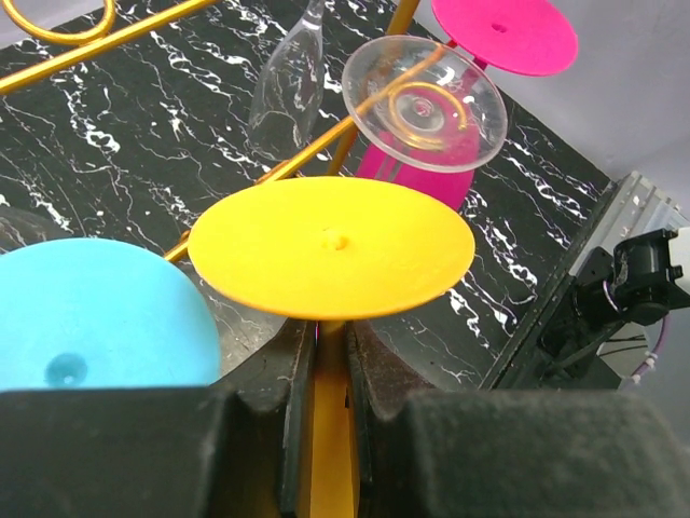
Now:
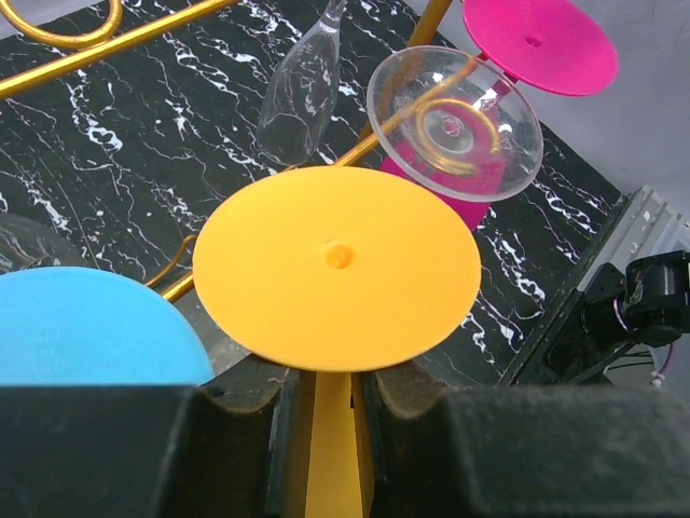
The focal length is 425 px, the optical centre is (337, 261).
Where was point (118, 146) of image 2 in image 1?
[115, 148]
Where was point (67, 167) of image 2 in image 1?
[67, 170]
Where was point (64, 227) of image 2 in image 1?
[65, 227]
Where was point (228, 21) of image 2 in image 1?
[218, 24]
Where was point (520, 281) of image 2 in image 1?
[512, 267]
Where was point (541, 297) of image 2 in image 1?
[533, 282]
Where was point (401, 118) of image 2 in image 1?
[374, 100]
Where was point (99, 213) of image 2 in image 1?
[99, 213]
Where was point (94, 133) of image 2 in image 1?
[92, 136]
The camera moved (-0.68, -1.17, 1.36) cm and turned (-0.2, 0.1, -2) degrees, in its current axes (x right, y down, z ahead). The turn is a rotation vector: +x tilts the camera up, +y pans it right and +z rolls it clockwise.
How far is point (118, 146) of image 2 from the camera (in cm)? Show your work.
In image 1: (115, 148)
Lens distortion: small
Corrected for the turn = (115, 148) rotated by (0.2, -0.1, 2) degrees = (118, 139)
Shift in y = 139 - 146 = -7 px, too small to triangulate
Depth ≈ 48.0 cm
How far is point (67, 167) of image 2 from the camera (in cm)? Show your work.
In image 1: (67, 170)
Lens distortion: small
Corrected for the turn = (67, 170) rotated by (0.2, -0.1, 2) degrees = (69, 159)
Shift in y = 159 - 167 = -8 px, too small to triangulate
Depth ≈ 45.6 cm
